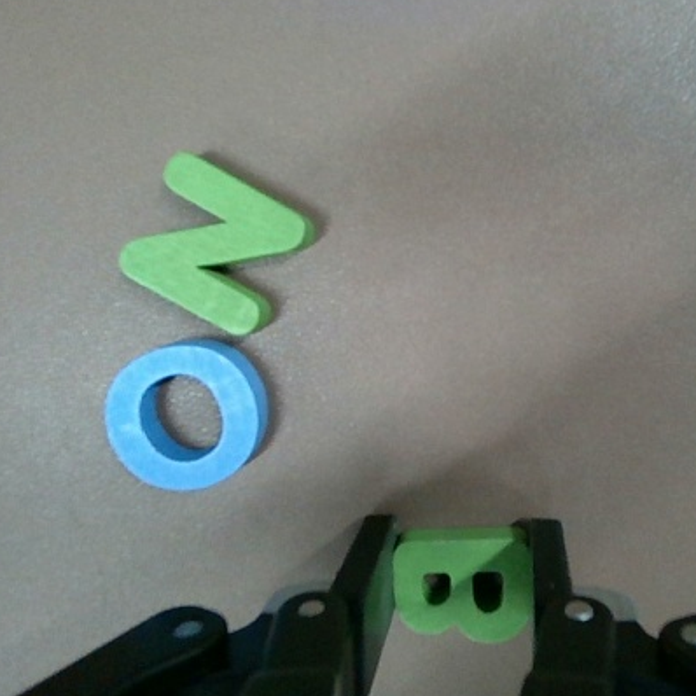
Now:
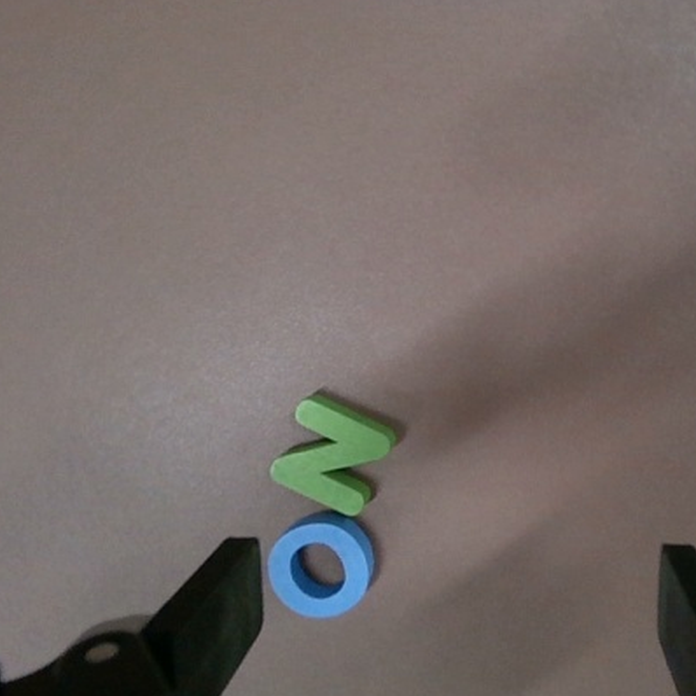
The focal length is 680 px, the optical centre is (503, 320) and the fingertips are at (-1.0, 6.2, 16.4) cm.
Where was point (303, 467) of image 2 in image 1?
[171, 257]
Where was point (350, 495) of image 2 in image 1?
[239, 304]
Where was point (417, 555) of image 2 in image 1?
[328, 413]
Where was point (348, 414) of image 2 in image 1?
[245, 181]
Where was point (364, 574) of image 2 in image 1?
[251, 429]
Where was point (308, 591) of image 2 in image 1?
[163, 450]
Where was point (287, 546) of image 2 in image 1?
[138, 377]
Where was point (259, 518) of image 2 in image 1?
[102, 332]
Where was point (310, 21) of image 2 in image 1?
out of view
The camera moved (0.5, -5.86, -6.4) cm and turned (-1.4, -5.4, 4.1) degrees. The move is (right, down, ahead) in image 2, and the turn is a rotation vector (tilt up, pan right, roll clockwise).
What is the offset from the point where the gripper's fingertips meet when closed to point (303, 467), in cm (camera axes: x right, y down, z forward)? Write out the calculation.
Match in image 1: (171, 257)
Lens distortion: small
With the camera's turn undone = (171, 257) rotated by (1.4, 5.4, -4.1) degrees = (242, 264)
Disparity in y = 264 - 467 = -203 px
Pixels from centre = 264 - 320 = -56 px
Depth = (focal length * move down - pixels from centre * move ahead) / disparity = (680 * (-5.86) - (-56) * (-6.4)) / (-203) = (-3984.8 - 358.4) / (-203) = -4343.2 / (-203) = 21.4 cm
Right of the camera = (x - centre x) * depth / focal length = (303 - 503) * 21.4 / 680 = -6.3 cm
Down from the camera = (y - centre y) * depth / focal length = (467 - 320) * 21.4 / 680 = 4.6 cm
Offset = (right, down, depth) - fingertips = (-6.3, 4.6, 21.4) - (-1.0, 6.2, 16.4) = (-5.3, -1.6, 5.0) cm
Between the fingers? no
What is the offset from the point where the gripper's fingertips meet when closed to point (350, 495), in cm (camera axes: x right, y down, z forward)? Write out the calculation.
Match in image 1: (239, 304)
Lens distortion: small
With the camera's turn undone = (239, 304) rotated by (1.4, 5.4, -4.1) degrees = (309, 304)
Disparity in y = 304 - 495 = -191 px
Pixels from centre = 304 - 320 = -16 px
Depth = (focal length * move down - pixels from centre * move ahead) / disparity = (680 * (-5.86) - (-16) * (-6.4)) / (-191) = (-3984.8 - 102.4) / (-191) = -4087.2 / (-191) = 21.4 cm
Right of the camera = (x - centre x) * depth / focal length = (350 - 503) * 21.4 / 680 = -4.8 cm
Down from the camera = (y - centre y) * depth / focal length = (495 - 320) * 21.4 / 680 = 5.5 cm
Offset = (right, down, depth) - fingertips = (-4.8, 5.5, 21.4) - (-1.0, 6.2, 16.4) = (-3.8, -0.7, 5.0) cm
Between the fingers? no
